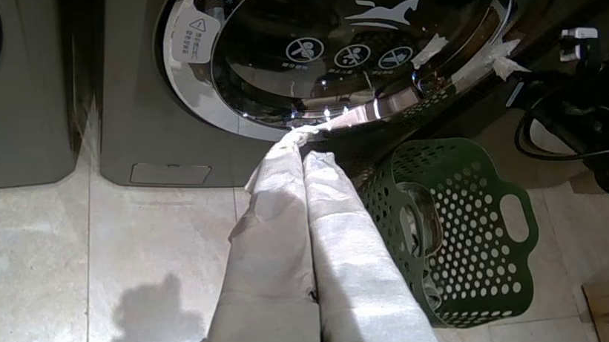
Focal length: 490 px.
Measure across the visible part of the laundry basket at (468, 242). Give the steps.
Actual size ≈ 42.2 cm
Edge pixels: (415, 140), (507, 316)
Size in pixels = √((507 - 415)² + (316 - 140)²) = 199 px
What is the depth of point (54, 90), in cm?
74.1
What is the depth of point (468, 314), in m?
1.089
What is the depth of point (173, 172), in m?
1.084
